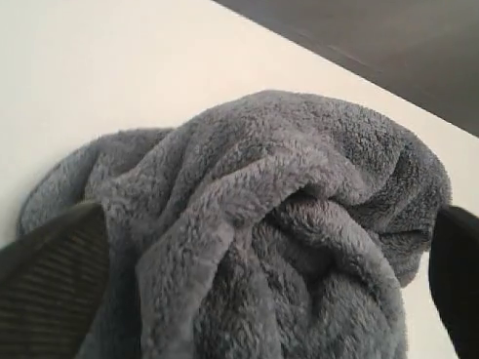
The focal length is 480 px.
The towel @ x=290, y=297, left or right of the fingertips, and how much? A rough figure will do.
Close to 1 centimeter to the right.

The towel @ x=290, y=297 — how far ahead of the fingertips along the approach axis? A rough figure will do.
The towel @ x=290, y=297: 7 centimeters.

